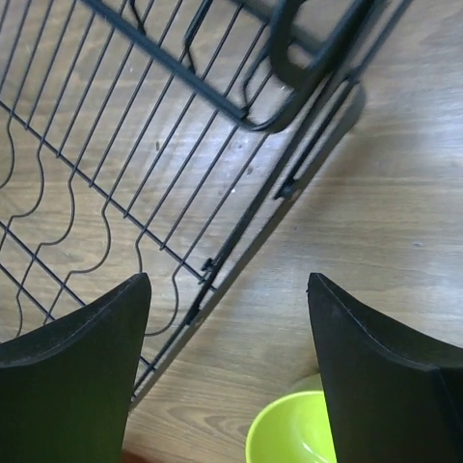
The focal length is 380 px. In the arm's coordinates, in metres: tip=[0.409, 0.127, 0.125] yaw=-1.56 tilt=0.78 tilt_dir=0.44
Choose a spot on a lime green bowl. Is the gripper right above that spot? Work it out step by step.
Lime green bowl: pixel (290, 431)
Going straight down, the gripper lands at: (297, 235)
Offset right in the picture ~ 0.002 m
Offset up in the picture ~ -0.136 m
Picture right, in the arm's axes = (cos(yaw), sin(yaw)) = (cos(-1.56), sin(-1.56)) = (0.011, -1.000)
Picture up, in the arm's axes = (-sin(yaw), cos(yaw)) = (1.000, 0.011)
Move = offset right * picture right + offset up * picture up = 0.002 * (0.011, -1.000) + (-0.136) * (1.000, 0.011) = (-0.136, -0.003) m
New position = tip + move = (0.409, 0.127) + (-0.136, -0.003) = (0.273, 0.124) m
Distance to move = sqrt((-0.136)**2 + (-0.003)**2) = 0.136 m
Lined up (within 0.02 m)? 0.136 >= 0.02, so no
